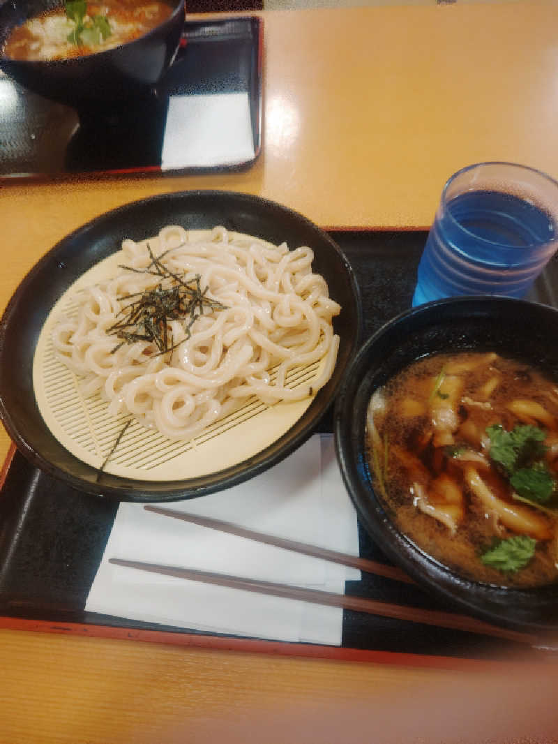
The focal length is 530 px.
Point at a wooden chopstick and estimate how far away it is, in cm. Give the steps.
Position in the image: (335, 599)
Edges: (109, 561), (537, 638)
Size in pixels = sqrt((537 - 109)^2 + (638 - 561)^2) = 435 px
Real size ≈ 21.7 cm
Distance from the camera = focal length * real size / size in pixels = 530 * 21.7 / 435 = 26.4 cm
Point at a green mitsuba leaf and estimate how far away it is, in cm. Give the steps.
Position in the image: (510, 553)
Edges: (483, 563), (536, 544)
Size in pixels = sqrt((536 - 483)^2 + (563 - 544)^2) = 56 px
Real size ≈ 2.5 cm
Distance from the camera = focal length * real size / size in pixels = 530 * 2.5 / 56 = 23.7 cm
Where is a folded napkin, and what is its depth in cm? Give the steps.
Position in the image: (251, 507)
Edges: (88, 598), (356, 520)
Size in pixels = sqrt((356 - 88)^2 + (598 - 520)^2) = 279 px
Real size ≈ 15.2 cm
Distance from the camera = focal length * real size / size in pixels = 530 * 15.2 / 279 = 28.9 cm
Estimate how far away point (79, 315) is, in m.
0.369
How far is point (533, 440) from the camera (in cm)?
26.2
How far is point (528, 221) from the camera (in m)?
0.333
